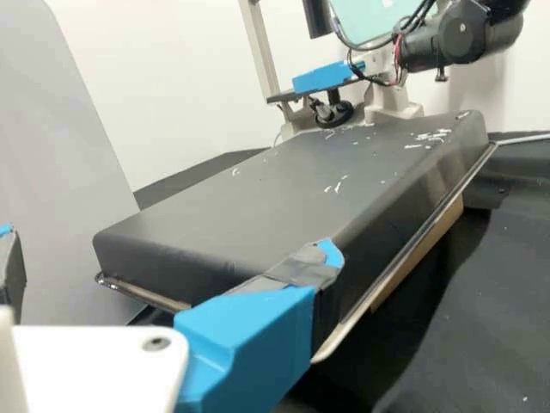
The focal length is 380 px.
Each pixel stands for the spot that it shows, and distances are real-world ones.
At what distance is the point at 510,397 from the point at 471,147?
9.85 inches

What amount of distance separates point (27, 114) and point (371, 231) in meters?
0.324

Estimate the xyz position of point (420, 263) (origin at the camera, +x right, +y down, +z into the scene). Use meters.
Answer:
(0.146, 0.055, 0.381)

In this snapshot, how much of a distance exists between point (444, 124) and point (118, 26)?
3.261 feet

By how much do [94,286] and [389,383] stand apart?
0.995 feet

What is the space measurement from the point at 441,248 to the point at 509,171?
21.2cm

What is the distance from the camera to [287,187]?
0.356 meters

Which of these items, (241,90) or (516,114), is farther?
(241,90)

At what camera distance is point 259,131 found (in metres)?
1.190

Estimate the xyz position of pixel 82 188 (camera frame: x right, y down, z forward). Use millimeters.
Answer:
(-194, -20, 396)

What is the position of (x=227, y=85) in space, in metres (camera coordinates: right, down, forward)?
(-0.141, -0.377, 1.187)

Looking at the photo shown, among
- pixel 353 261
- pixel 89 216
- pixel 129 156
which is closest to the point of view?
pixel 353 261

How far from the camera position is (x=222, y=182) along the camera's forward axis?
1.429 ft

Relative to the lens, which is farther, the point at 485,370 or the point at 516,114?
the point at 516,114

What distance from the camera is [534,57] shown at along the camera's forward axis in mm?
621

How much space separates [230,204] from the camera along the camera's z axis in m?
0.352

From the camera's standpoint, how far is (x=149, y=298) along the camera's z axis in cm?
32.3

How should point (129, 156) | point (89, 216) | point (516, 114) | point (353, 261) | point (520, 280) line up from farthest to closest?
1. point (129, 156)
2. point (516, 114)
3. point (89, 216)
4. point (520, 280)
5. point (353, 261)

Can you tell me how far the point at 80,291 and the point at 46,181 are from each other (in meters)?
0.114

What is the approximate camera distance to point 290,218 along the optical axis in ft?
0.926

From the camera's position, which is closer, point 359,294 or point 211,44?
point 359,294

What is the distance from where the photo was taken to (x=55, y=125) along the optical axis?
37.7cm

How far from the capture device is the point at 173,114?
1218 mm
